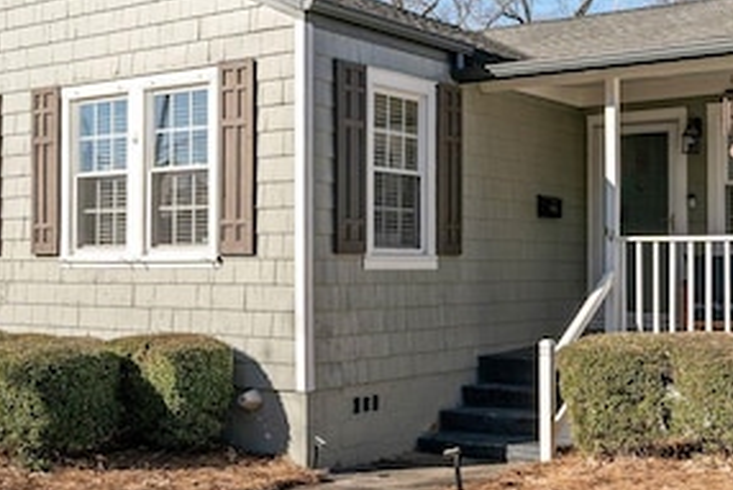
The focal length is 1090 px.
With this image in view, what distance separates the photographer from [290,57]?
824cm

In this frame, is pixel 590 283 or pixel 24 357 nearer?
pixel 24 357

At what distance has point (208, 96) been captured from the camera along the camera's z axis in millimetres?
8875

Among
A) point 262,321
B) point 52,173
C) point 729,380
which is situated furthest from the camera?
point 52,173

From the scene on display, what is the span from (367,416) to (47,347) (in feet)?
8.22

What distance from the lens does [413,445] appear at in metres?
9.17

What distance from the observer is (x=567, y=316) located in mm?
11187

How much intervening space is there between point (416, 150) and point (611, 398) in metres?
2.83

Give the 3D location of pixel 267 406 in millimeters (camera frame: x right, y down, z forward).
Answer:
(-750, 1236, 8501)

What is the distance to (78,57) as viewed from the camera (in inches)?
389

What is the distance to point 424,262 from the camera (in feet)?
30.3

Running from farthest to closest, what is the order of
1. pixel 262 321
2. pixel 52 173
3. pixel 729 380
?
pixel 52 173 → pixel 262 321 → pixel 729 380

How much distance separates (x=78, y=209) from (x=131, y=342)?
6.02ft

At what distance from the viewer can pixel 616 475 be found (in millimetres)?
7311

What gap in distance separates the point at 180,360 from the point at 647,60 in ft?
14.2

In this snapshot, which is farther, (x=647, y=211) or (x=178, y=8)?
(x=647, y=211)

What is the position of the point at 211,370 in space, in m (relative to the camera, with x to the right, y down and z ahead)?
(-1.17, 0.95, 8.40)

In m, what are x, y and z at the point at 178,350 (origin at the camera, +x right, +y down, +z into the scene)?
(-1.40, 0.78, 8.31)

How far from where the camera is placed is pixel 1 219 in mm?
10567

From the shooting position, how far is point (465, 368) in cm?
974

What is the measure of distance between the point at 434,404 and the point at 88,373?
290 centimetres

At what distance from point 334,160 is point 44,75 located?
337 cm

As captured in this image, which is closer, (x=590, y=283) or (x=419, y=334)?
(x=419, y=334)
